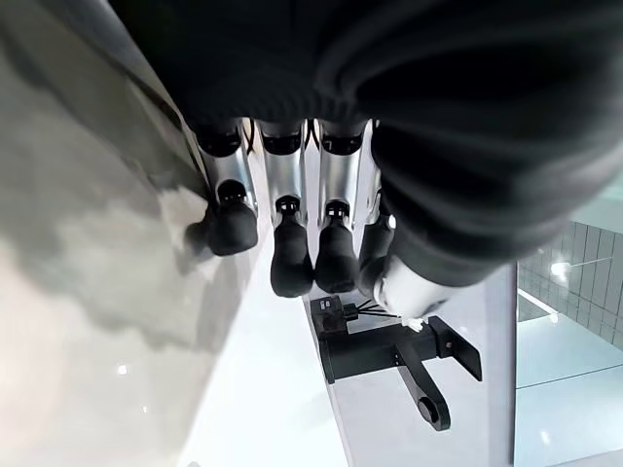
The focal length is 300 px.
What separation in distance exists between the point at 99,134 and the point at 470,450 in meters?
0.76

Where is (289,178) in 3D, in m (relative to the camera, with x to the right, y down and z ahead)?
(-0.012, -0.031, 0.128)

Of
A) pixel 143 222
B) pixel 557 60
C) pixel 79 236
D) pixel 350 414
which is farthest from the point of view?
pixel 350 414

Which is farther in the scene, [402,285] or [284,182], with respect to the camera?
[284,182]

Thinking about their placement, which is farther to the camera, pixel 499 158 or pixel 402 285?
pixel 402 285

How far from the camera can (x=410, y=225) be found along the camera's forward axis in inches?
2.86

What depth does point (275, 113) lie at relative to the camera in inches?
2.96

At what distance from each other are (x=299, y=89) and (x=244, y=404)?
0.432 feet

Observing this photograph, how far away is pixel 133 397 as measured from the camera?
0.07 metres

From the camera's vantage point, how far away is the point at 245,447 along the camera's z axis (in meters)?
0.13

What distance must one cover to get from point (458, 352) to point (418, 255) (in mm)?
378

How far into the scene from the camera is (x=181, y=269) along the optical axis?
3.88 inches

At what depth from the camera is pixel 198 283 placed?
0.11 m

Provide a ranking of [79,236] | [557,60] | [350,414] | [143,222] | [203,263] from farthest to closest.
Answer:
1. [350,414]
2. [203,263]
3. [143,222]
4. [79,236]
5. [557,60]

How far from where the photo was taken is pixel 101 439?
2.41 inches

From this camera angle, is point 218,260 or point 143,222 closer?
point 143,222

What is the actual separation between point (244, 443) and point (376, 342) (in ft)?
1.00

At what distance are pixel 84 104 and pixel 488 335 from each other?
58.1cm

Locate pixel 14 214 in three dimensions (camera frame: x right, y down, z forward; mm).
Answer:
(-50, -6, 48)

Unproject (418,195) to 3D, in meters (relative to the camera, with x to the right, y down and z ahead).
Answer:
(0.022, -0.012, 0.065)

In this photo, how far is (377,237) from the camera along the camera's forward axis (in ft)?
0.45

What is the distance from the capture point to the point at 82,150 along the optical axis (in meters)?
0.06
